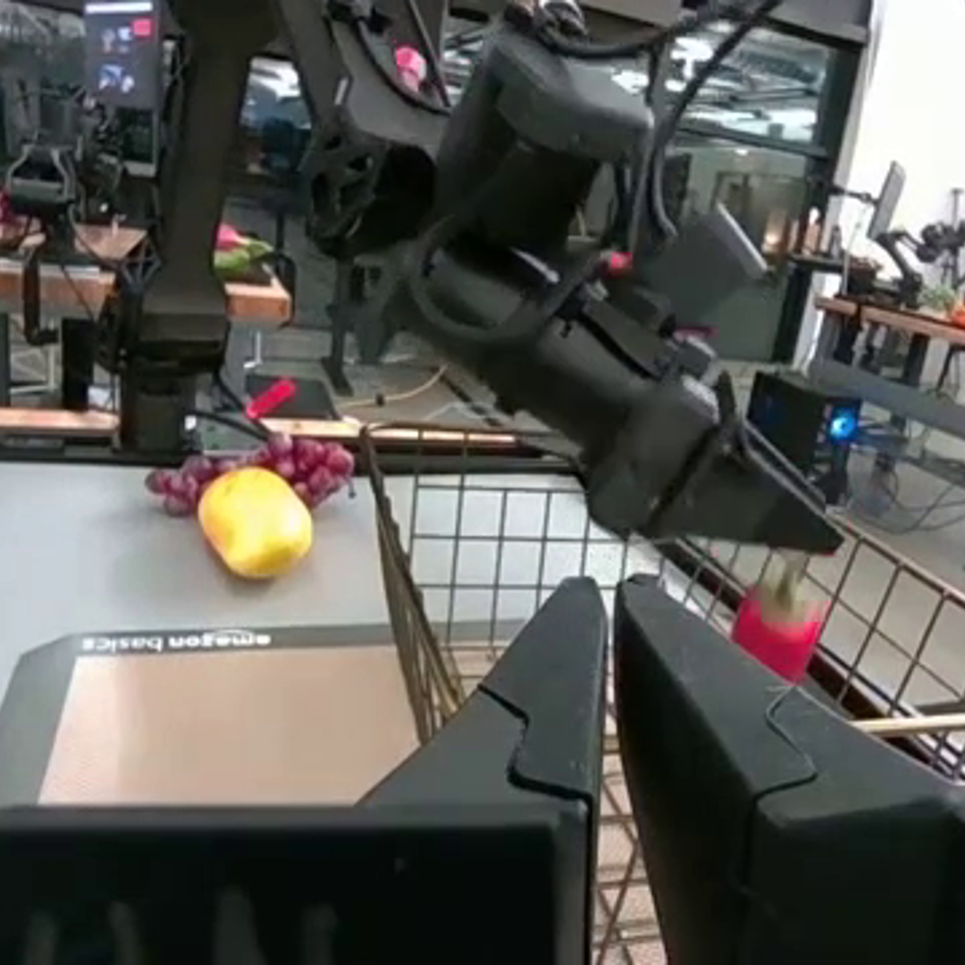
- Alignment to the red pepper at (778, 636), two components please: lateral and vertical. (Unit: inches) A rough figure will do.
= right 3 / down 5
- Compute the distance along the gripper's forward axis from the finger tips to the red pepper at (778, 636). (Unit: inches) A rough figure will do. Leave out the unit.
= 9
